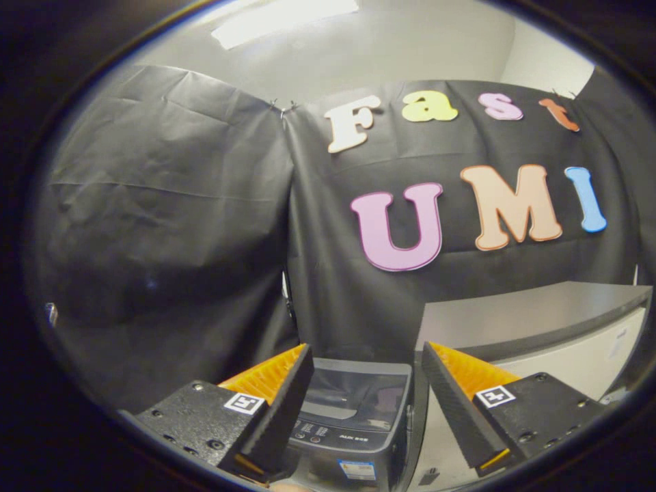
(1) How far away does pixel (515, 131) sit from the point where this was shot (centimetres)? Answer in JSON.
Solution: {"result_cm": 43.2}
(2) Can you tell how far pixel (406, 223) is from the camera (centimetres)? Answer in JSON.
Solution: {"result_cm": 61.0}
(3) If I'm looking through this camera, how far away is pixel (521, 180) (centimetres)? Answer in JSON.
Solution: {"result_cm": 43.8}
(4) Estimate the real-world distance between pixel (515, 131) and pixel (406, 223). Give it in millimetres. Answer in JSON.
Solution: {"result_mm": 537}
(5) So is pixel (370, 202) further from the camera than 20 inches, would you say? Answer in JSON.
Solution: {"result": true}
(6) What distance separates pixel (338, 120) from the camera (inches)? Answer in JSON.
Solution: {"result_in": 28.4}
